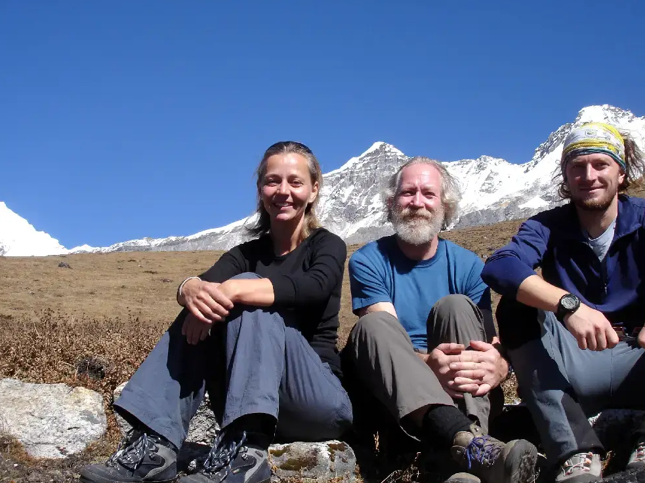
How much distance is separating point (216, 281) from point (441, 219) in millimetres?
1650

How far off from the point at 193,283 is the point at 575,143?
237cm

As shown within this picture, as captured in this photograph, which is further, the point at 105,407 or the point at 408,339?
the point at 105,407

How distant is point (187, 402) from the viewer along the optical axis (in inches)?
138

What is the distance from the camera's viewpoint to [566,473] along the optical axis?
123 inches

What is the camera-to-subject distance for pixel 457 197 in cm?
483

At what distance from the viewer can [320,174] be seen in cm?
434

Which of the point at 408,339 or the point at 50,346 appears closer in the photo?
the point at 408,339

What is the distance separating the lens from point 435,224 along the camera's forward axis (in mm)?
4492

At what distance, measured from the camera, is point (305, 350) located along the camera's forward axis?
352cm

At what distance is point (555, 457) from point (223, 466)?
5.26 feet

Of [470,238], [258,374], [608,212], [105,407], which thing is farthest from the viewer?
[470,238]

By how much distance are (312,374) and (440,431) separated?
2.31ft

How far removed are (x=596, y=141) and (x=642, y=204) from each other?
456 mm

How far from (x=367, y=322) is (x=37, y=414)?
233 cm

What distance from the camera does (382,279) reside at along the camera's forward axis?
4.28 metres

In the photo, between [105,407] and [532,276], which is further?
[105,407]

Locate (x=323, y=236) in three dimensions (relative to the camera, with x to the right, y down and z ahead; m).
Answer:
(0.00, -0.03, 4.10)

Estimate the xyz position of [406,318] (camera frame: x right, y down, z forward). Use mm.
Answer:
(530, 489, 4230)

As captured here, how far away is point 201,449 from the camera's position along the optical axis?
13.4ft

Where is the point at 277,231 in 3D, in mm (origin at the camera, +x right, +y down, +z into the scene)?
(-282, -66, 4224)

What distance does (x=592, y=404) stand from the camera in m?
3.69

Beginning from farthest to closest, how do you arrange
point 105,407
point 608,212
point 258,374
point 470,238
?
point 470,238 → point 105,407 → point 608,212 → point 258,374
